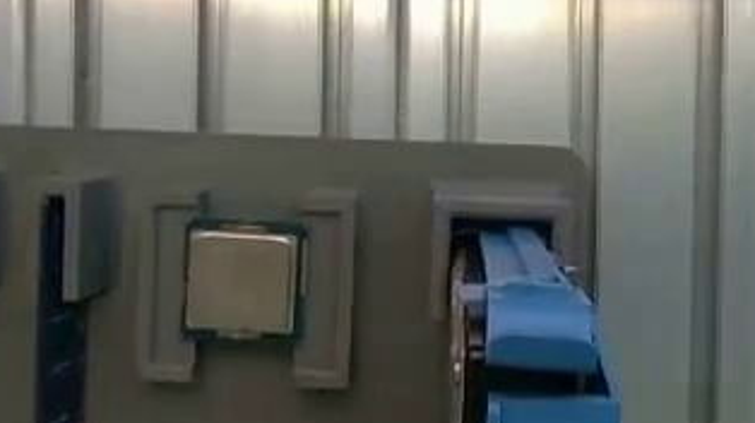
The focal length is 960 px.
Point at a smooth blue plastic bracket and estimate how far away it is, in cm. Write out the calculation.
Position in the image: (551, 407)
Endpoints: (490, 398), (615, 397)
Size in pixels = √((615 - 490)² + (398 - 397)²) = 125 px
True size ≈ 1.9 cm
Distance from the camera = focal length · true size / size in pixels = 960 · 1.9 / 125 = 14.6 cm
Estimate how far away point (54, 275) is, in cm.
27.6
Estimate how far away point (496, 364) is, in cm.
14.6
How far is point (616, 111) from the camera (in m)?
0.307
